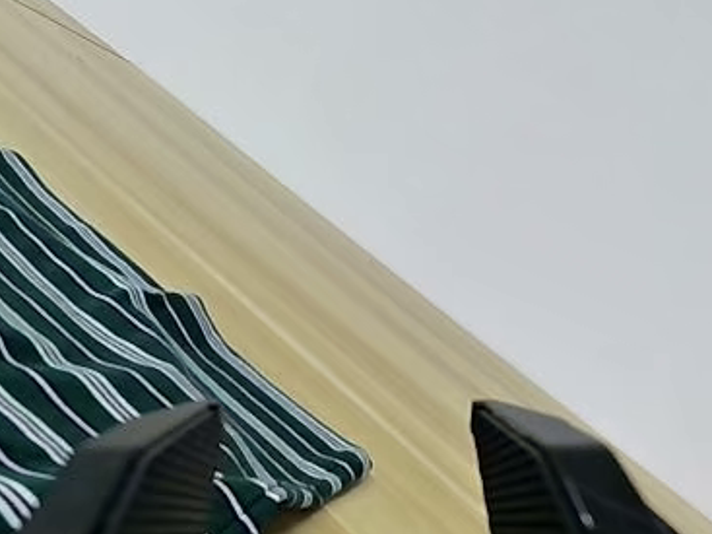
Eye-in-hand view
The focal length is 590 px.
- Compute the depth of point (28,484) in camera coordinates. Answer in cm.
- 15.5 centimeters
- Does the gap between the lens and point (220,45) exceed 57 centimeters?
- yes
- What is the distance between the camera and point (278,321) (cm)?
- 39.4 centimeters
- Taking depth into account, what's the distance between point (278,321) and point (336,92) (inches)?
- 14.1 inches
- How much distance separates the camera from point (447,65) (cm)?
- 64.3 centimeters
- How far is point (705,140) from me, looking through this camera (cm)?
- 58.6 centimeters
